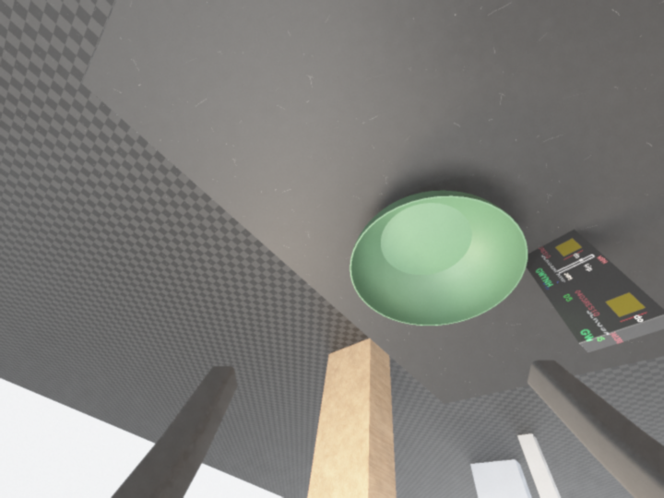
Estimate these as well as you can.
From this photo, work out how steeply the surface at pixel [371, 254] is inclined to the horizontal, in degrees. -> 45
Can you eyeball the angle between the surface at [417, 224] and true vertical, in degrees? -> 90
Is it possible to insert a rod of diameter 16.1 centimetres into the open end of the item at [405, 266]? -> yes
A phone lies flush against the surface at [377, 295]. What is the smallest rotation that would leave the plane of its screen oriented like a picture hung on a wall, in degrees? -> 23
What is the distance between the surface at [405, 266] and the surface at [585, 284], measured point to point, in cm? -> 25.3
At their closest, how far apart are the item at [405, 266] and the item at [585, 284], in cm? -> 4.3
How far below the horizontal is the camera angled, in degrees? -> 53
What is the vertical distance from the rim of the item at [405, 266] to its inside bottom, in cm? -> 8.0
